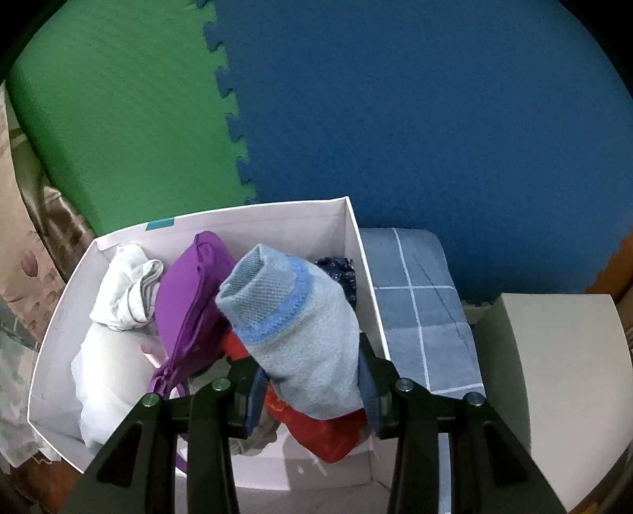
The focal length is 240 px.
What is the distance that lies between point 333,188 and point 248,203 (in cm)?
14.4

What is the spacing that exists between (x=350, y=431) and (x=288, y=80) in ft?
1.164

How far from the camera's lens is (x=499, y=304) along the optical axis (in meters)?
0.291

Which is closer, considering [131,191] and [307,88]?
[307,88]

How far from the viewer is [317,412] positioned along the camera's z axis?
10.0 centimetres

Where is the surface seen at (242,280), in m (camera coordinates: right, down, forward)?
(-0.026, 0.003, 0.088)

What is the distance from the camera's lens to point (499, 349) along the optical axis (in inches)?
10.75

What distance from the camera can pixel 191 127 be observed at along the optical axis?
0.928 ft

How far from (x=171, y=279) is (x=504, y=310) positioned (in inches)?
16.36

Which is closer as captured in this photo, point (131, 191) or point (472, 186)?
point (472, 186)

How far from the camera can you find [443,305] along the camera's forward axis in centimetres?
25.0

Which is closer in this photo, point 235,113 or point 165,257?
point 165,257

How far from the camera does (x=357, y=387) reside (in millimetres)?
99

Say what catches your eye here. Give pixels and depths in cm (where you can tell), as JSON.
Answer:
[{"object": "grey-white box", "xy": [554, 375]}, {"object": "light blue underwear", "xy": [292, 324], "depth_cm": 8.2}, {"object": "white XINCCI shoe box", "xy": [356, 245], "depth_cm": 17.5}]

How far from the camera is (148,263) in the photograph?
0.681 feet

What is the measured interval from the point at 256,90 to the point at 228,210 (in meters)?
0.182

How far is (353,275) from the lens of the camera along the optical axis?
0.201 m

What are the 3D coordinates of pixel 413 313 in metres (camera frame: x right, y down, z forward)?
(0.110, 0.044, 0.248)
